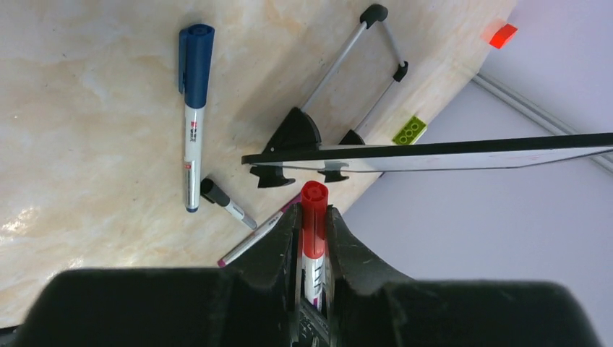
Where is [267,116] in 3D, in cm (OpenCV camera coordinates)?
(-3.4, -4.3, 23.6)

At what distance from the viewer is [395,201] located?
32.23 inches

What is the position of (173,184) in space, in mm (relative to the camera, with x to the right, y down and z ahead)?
(-93, 7, 209)

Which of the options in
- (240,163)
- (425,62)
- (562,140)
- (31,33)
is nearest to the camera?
(31,33)

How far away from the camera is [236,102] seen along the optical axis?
0.200m

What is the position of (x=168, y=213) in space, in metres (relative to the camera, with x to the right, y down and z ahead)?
(-0.105, 0.029, 0.229)

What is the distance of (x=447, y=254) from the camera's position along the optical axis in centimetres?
76.1

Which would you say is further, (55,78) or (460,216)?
(460,216)

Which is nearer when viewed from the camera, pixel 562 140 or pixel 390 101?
pixel 562 140

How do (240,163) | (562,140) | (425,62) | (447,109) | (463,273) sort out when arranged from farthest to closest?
(447,109), (463,273), (425,62), (240,163), (562,140)

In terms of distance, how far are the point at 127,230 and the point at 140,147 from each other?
0.073 meters

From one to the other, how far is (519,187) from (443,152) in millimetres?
746

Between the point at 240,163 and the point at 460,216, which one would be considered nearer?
the point at 240,163

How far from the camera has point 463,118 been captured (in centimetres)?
82.9

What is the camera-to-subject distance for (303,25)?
0.641 feet

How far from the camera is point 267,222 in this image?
396 millimetres

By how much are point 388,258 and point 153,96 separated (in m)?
0.738

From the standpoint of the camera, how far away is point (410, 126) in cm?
59.4

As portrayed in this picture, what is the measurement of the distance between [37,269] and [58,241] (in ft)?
0.070

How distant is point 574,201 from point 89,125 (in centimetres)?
93.3

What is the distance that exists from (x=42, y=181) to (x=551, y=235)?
908mm

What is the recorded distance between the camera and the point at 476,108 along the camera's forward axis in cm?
82.7

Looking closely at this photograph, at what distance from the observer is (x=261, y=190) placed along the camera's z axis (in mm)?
324
